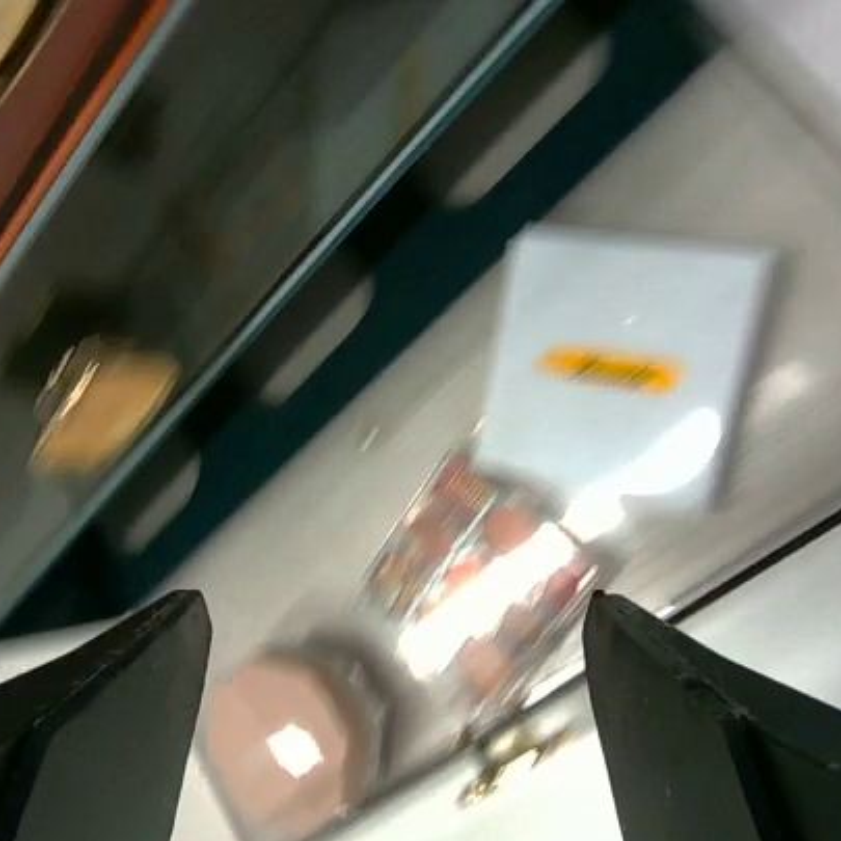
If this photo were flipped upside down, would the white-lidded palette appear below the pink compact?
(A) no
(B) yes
B
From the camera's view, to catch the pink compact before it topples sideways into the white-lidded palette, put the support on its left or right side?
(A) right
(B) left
A
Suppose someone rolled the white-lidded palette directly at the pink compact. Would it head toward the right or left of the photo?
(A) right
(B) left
B
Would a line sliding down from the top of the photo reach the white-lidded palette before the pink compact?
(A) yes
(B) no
A
